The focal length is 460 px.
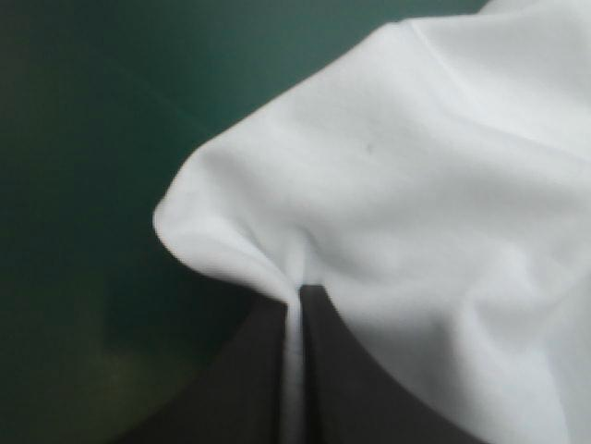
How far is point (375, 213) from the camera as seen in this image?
114mm

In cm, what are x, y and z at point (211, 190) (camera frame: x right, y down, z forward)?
(-2.1, -0.2, 11.9)

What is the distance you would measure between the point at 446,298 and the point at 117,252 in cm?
8.5

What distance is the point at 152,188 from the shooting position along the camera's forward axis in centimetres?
12.1

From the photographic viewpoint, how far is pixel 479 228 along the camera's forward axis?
0.375ft

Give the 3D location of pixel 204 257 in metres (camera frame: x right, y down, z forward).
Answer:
(-0.022, 0.015, 0.116)

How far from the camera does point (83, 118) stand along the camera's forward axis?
0.121 meters

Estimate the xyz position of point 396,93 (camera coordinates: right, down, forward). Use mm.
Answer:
(26, -26, 114)

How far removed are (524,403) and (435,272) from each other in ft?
0.121

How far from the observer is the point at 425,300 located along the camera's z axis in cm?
11.4

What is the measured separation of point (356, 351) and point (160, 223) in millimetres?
62

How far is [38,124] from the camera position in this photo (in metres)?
0.121

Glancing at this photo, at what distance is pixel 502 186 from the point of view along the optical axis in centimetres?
11.1

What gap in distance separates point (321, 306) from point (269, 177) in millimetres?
35

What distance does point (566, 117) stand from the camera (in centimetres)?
11.5

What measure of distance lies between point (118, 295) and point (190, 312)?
0.064ft

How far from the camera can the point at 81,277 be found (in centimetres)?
12.1
